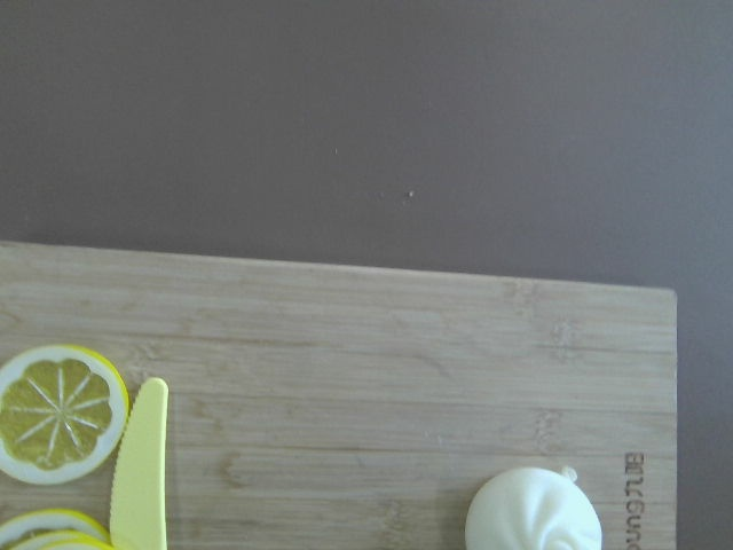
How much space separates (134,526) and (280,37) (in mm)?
241

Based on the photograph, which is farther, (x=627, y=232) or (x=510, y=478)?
(x=627, y=232)

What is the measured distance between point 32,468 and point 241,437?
8.5 centimetres

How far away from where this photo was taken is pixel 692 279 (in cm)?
29.6

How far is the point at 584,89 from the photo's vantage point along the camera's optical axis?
0.298 m

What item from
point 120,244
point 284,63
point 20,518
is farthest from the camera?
point 284,63

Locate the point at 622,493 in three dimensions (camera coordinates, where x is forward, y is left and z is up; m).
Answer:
(0.261, -0.125, -0.105)

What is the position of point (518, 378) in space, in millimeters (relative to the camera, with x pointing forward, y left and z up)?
(259, -74, -49)

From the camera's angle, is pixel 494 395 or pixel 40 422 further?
pixel 494 395

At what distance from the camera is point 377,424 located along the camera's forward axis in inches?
9.75

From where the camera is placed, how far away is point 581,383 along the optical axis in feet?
0.866

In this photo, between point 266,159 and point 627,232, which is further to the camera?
point 627,232

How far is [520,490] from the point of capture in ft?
0.750

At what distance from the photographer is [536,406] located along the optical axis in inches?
10.21

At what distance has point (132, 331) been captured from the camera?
0.235 metres

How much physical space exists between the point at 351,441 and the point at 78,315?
13.3 centimetres

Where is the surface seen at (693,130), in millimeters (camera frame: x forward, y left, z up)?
(305, -188, 85)

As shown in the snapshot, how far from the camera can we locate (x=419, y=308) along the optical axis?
0.841 ft

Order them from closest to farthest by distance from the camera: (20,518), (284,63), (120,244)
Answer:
(20,518), (120,244), (284,63)

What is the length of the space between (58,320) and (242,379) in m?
0.083

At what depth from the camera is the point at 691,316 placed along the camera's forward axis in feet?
0.961

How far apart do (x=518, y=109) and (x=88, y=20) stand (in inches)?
8.88

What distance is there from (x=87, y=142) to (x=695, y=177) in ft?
1.068
